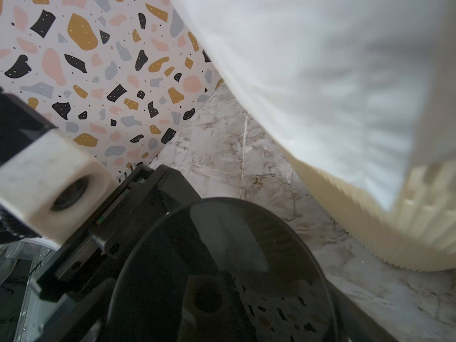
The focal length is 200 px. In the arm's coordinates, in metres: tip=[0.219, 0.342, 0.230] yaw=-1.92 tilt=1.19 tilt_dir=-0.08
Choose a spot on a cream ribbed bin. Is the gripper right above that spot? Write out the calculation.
Cream ribbed bin: at (440, 231)
Where the gripper would land: (314, 317)
Error right in the image ≈ 0.098 m
Error up in the image ≈ 0.021 m
Image right, in the arm's axes = (cos(yaw), sin(yaw)) = (cos(-1.92), sin(-1.92)) = (-0.342, -0.940)
Image up, in the arm's axes = (-sin(yaw), cos(yaw)) = (0.940, -0.342)
Move = error right * image right + error up * image up = 0.098 * (-0.342, -0.940) + 0.021 * (0.940, -0.342) = (-0.014, -0.099) m
Goal = tip + move = (0.219, 0.342) + (-0.014, -0.099) = (0.205, 0.243) m
Distance to move = sqrt((-0.014)^2 + (-0.099)^2) = 0.100 m
Lined up (within 0.02 m)? 0.100 >= 0.02, so no
